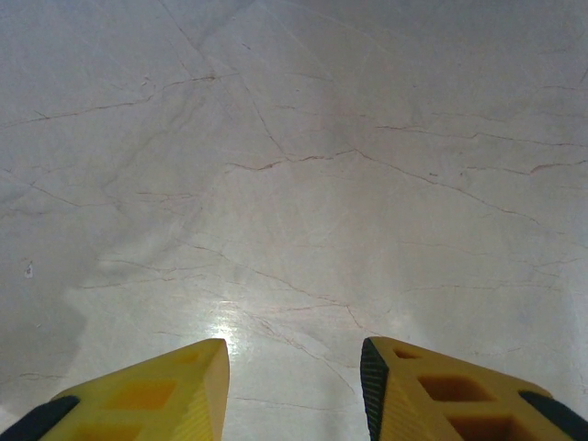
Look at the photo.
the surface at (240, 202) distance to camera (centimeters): 19.8
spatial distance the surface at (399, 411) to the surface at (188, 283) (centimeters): 16.5
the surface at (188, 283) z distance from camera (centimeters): 21.0
